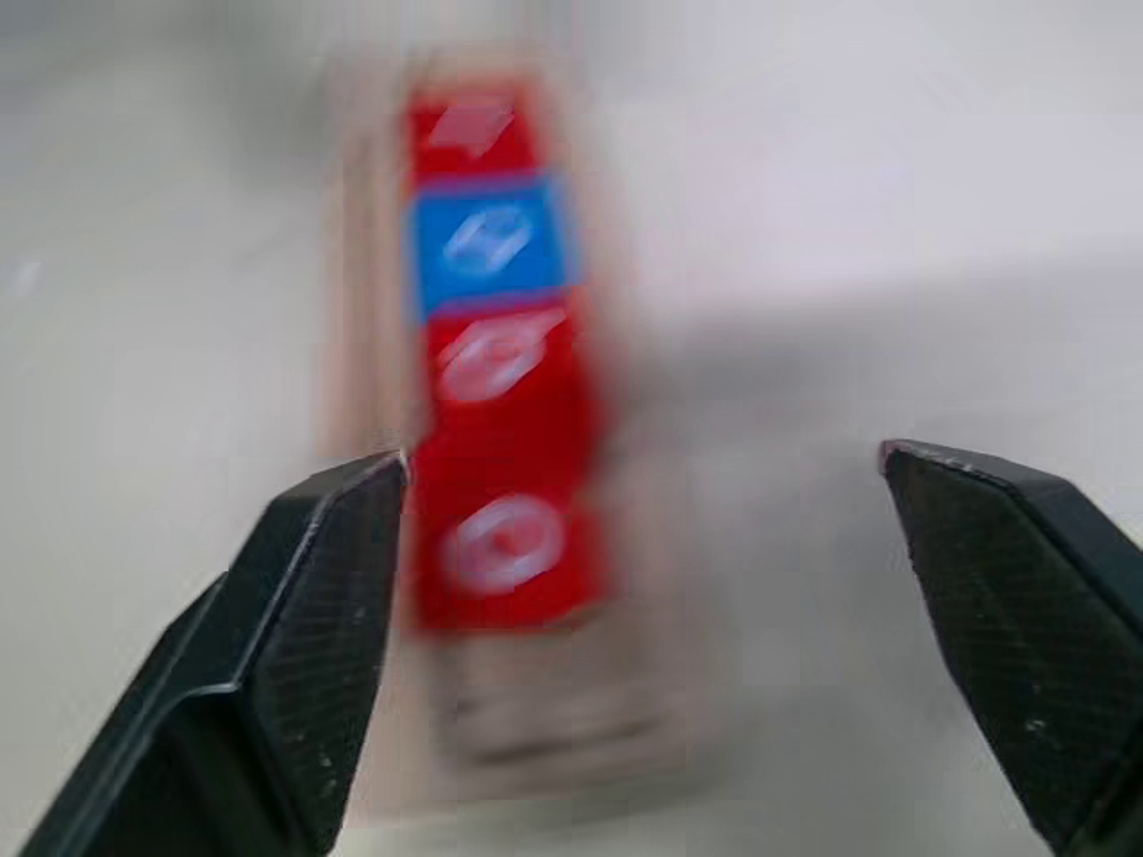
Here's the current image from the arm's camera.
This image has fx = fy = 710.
### Can you tell whether the blue block at (490, 245) is broader than 2 centimetres?
A) Yes
B) No
A)

### What's the depth to the blue block at (490, 245)?
A) 8 centimetres
B) 4 centimetres
C) 28 centimetres
D) 15 centimetres
D)

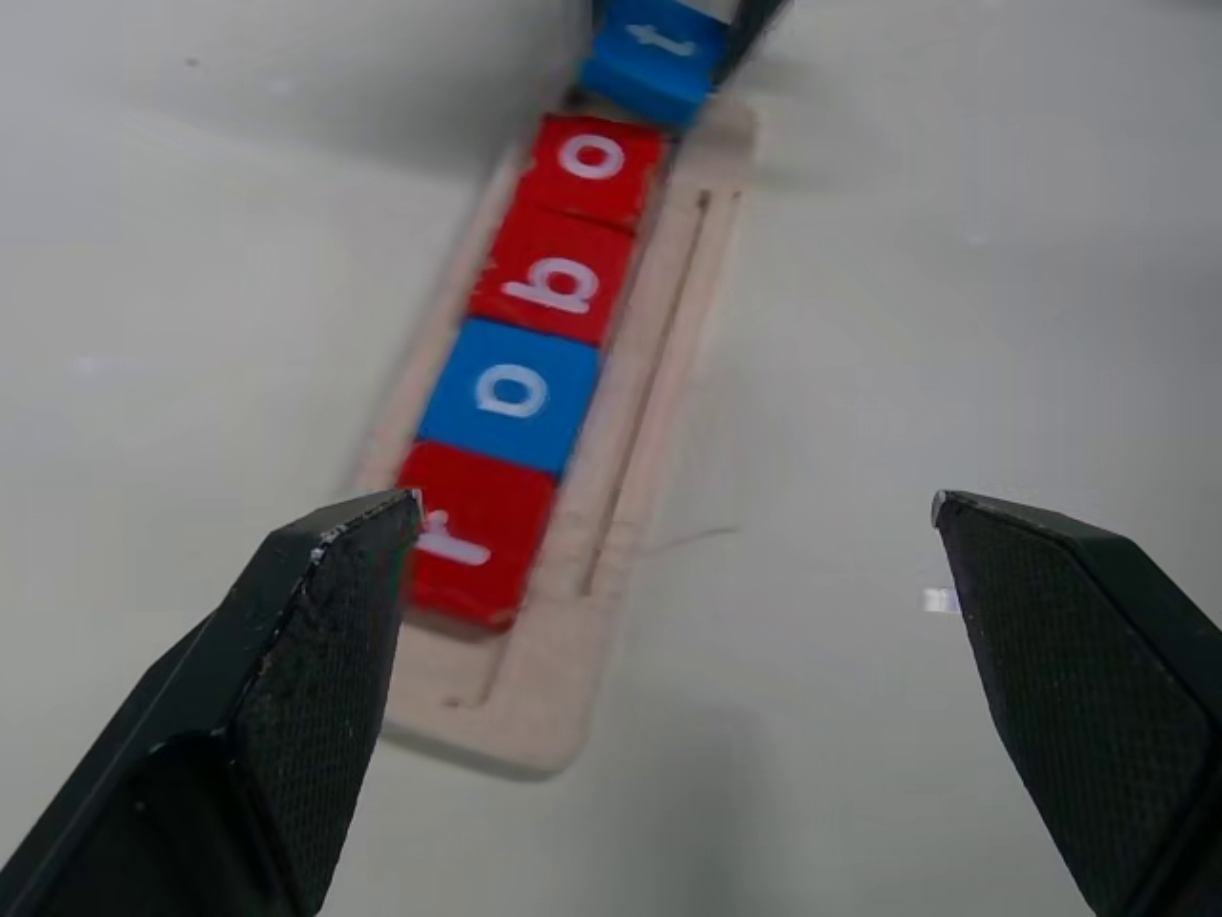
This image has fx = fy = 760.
### What's the depth to the long pale wooden tray at (493, 702)?
A) 5 centimetres
B) 8 centimetres
C) 14 centimetres
C)

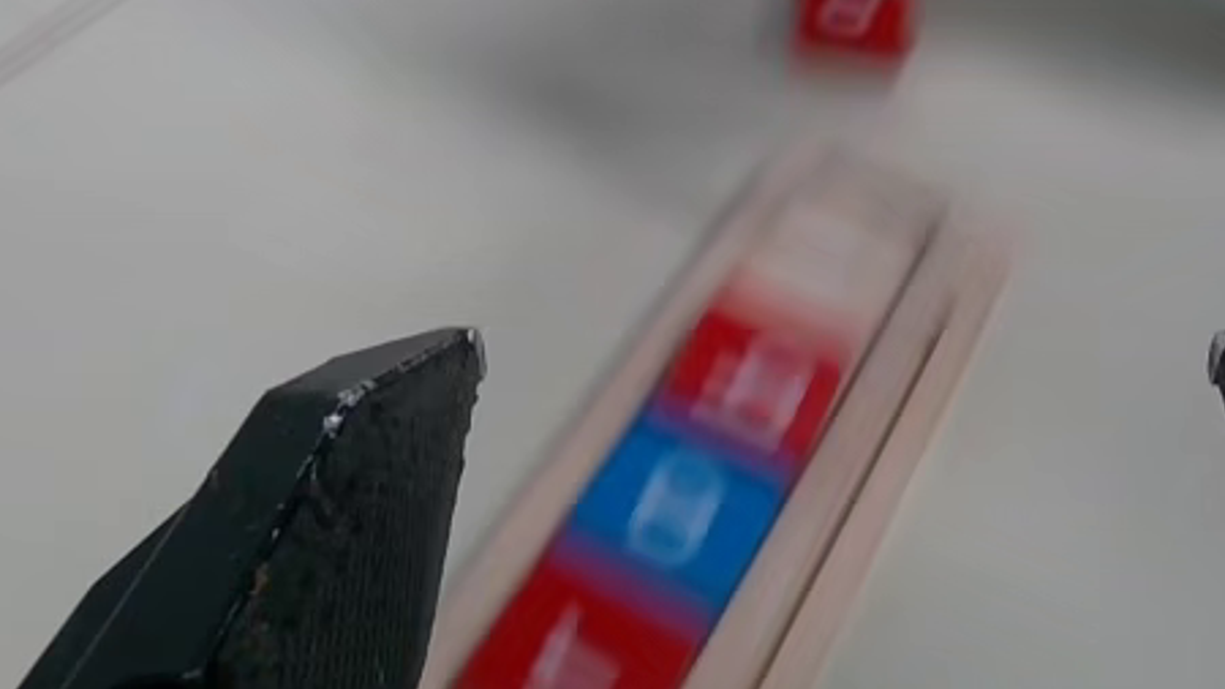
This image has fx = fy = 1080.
### What's the depth to the blue block at (681, 518)?
A) 19 centimetres
B) 61 centimetres
C) 34 centimetres
D) 109 centimetres
A)

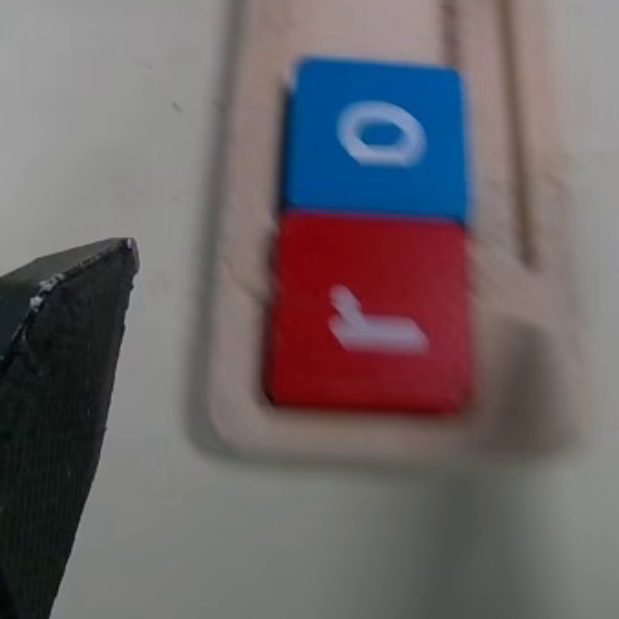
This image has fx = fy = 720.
### What's the depth to the blue block at (377, 137)?
A) 12 centimetres
B) 6 centimetres
C) 3 centimetres
A)

